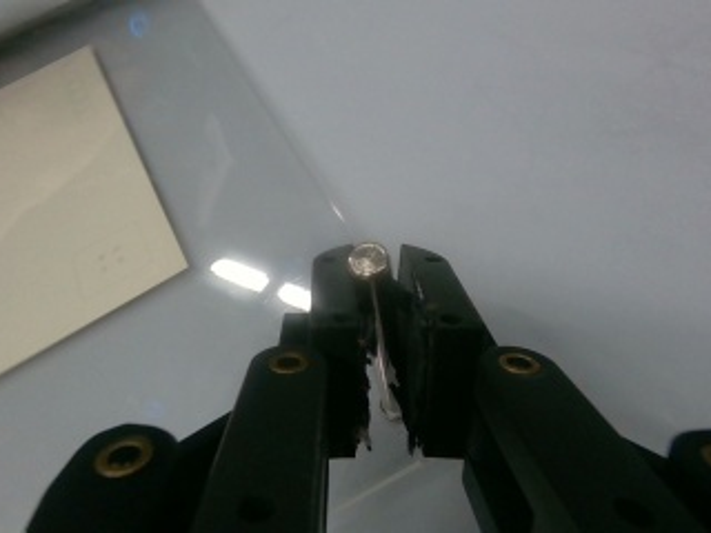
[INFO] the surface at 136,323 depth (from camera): 156 millimeters.
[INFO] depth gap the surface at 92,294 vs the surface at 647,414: 47 millimeters.
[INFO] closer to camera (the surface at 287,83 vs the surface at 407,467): The surface at 407,467.
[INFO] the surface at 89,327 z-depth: 157 millimeters.
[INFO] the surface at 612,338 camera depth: 130 millimeters.
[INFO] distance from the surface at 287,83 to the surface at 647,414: 183 millimeters.
